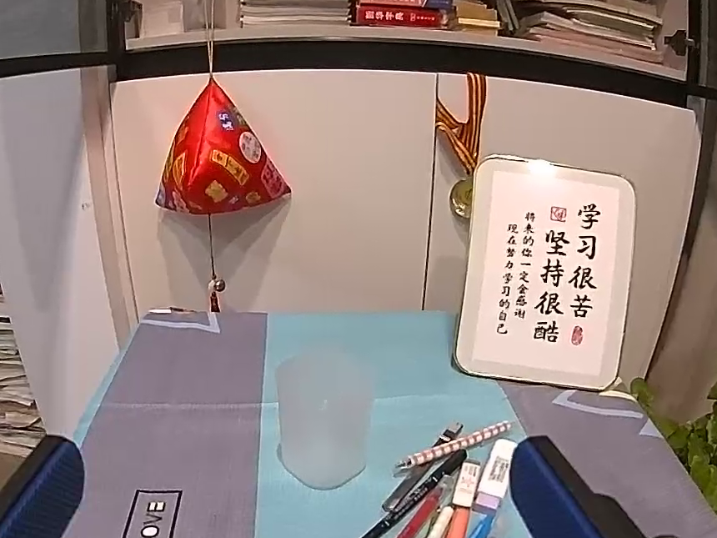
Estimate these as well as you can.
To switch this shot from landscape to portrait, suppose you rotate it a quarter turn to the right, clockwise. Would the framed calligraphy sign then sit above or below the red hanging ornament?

below

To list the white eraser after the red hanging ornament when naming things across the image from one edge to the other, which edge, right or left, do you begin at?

left

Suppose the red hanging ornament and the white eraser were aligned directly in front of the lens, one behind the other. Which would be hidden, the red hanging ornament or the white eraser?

the red hanging ornament

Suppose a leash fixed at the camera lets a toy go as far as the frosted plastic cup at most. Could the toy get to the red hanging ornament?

no

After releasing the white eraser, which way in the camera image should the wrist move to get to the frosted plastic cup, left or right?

left

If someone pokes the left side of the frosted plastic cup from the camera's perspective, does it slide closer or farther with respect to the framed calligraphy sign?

closer

